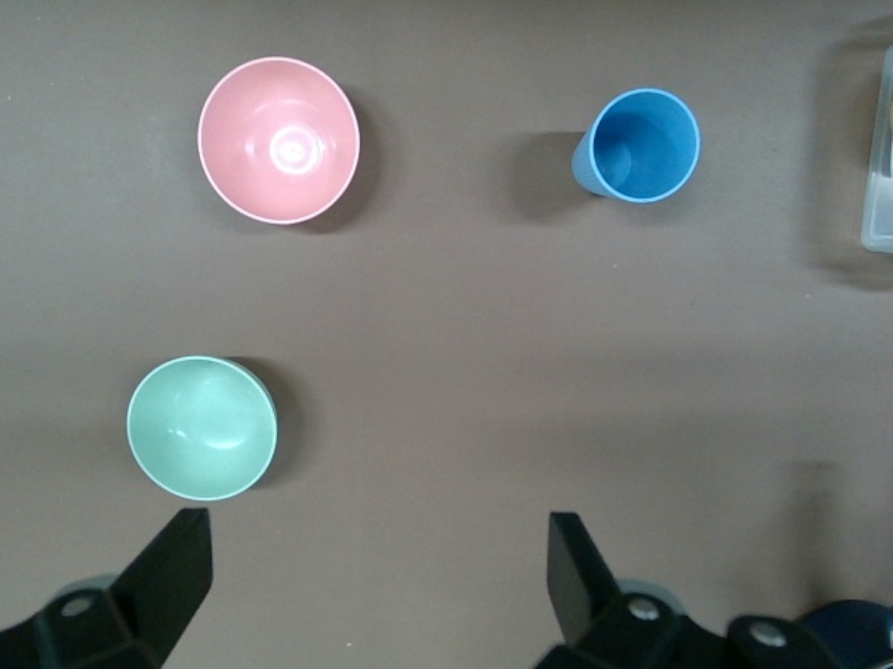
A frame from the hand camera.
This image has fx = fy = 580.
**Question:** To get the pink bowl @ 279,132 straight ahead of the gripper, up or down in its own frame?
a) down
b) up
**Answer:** b)

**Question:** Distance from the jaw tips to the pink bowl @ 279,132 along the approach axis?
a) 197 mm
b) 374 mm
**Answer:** b)

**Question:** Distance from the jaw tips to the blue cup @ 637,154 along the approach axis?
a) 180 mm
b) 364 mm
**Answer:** b)

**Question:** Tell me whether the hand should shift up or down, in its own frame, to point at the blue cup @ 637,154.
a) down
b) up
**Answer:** b)

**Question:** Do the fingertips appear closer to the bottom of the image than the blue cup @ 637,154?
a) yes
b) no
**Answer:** a)

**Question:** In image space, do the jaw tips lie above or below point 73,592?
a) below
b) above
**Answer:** b)

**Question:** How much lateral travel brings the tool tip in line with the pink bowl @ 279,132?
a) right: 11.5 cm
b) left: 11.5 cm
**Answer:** b)

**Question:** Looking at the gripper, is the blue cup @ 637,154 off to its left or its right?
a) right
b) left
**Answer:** a)

